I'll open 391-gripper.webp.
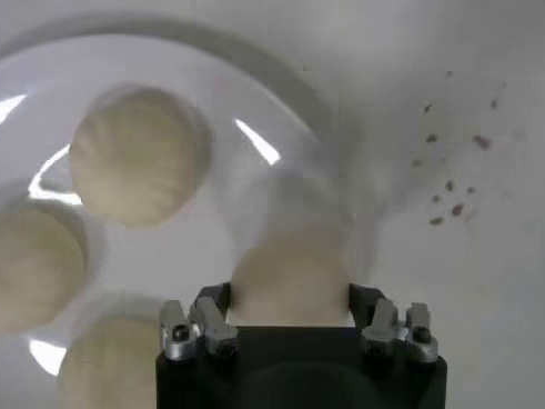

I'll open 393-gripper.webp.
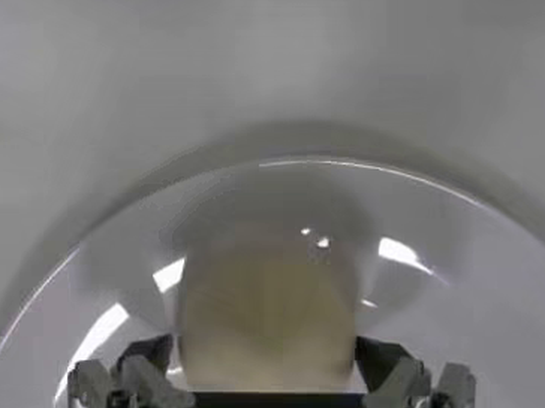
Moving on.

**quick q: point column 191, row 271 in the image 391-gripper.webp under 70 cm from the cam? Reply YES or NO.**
YES

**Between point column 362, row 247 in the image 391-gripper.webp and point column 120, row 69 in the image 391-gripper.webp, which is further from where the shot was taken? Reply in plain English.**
Farther: point column 362, row 247 in the image 391-gripper.webp

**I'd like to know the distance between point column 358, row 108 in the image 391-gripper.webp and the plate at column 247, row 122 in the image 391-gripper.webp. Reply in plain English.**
~9.2 cm

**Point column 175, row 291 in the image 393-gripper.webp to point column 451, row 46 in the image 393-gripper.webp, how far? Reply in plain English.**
That's roughly 18.2 cm.

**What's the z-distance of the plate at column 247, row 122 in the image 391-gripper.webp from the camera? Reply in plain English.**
Somewhere near 26.1 cm.

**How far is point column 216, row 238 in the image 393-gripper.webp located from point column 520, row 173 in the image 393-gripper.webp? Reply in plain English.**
My estimate is 15.5 cm.

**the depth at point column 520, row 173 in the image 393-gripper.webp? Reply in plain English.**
Around 25.3 cm.

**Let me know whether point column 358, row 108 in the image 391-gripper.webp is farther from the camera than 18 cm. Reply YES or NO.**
YES

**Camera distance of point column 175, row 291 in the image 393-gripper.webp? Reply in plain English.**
Roughly 22.8 cm.

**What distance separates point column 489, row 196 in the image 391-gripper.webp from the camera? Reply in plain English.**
Looks like 31.1 cm.

